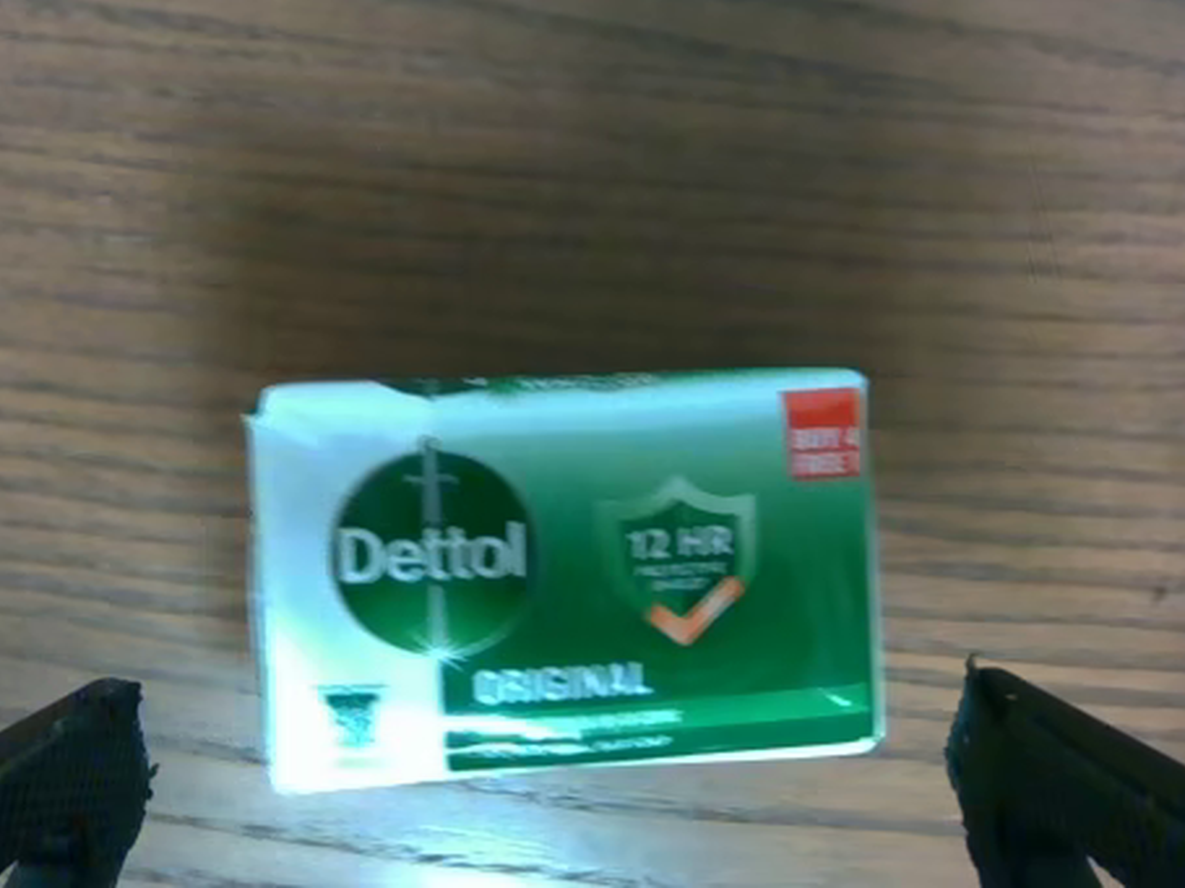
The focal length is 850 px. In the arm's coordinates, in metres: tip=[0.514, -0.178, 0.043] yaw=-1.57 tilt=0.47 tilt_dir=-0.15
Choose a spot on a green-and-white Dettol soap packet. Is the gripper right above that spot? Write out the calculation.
Green-and-white Dettol soap packet: at (569, 579)
Spot straight below the gripper: (515, 676)
Error right in the picture ≈ 0.007 m
Error up in the picture ≈ 0.013 m
Picture right, in the arm's axes = (cos(yaw), sin(yaw)) = (cos(-1.57), sin(-1.57)) = (0.001, -1.000)
Picture up, in the arm's axes = (-sin(yaw), cos(yaw)) = (1.000, 0.001)
Move = error right × picture right + error up × picture up = 0.007 × (0.001, -1.000) + 0.013 × (1.000, 0.001) = (0.013, -0.007) m
Target = tip + move = (0.514, -0.178) + (0.013, -0.007) = (0.527, -0.185) m
Length of the move = √(0.013² + (-0.007)²) = 0.015 m
Lined up (within 0.02 m)? 0.015 < 0.02, so yes
